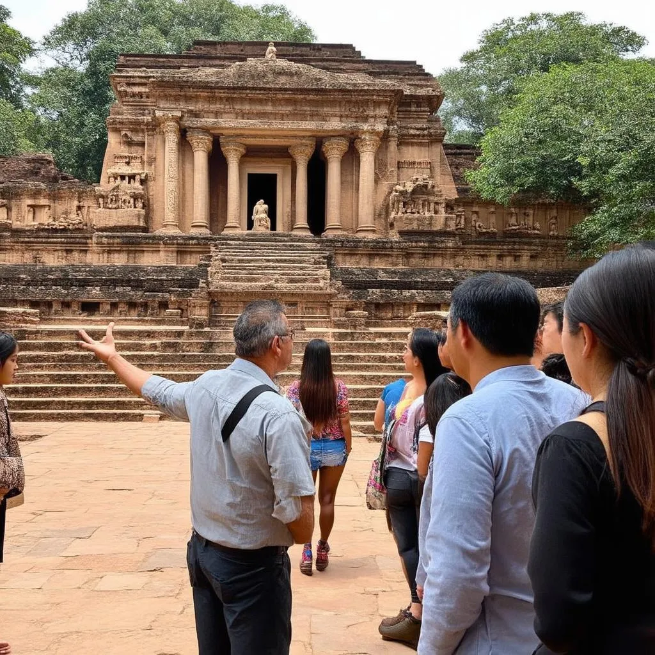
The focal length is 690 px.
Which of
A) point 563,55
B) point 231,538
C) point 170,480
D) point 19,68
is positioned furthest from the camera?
point 19,68

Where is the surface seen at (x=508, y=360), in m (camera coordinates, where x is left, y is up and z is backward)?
(-0.54, -0.10, -2.05)

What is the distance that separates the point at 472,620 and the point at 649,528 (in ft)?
1.88

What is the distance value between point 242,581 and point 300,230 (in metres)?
20.0

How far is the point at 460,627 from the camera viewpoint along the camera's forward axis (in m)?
1.74

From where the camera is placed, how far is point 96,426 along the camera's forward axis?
11.4 meters

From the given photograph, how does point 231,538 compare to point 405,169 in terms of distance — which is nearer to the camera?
point 231,538

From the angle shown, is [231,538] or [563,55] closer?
[231,538]

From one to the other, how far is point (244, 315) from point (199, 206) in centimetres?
1981

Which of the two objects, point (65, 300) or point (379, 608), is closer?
point (379, 608)

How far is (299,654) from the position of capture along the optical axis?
142 inches

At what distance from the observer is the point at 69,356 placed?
13391 millimetres

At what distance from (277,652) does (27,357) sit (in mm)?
12154

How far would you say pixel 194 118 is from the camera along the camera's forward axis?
21781 mm

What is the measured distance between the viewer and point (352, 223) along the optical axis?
2325cm

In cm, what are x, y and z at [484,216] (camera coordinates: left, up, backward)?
(-522, 369, -2292)

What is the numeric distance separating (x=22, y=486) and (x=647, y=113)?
680 inches

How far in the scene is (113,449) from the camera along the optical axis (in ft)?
30.5

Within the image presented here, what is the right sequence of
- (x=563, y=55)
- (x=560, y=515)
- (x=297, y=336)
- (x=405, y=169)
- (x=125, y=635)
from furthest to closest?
1. (x=563, y=55)
2. (x=405, y=169)
3. (x=297, y=336)
4. (x=125, y=635)
5. (x=560, y=515)

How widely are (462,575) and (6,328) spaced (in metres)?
14.4

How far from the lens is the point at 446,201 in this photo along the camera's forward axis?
894 inches

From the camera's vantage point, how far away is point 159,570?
4.85 m

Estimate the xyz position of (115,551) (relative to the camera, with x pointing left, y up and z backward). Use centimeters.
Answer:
(161, -170, -524)
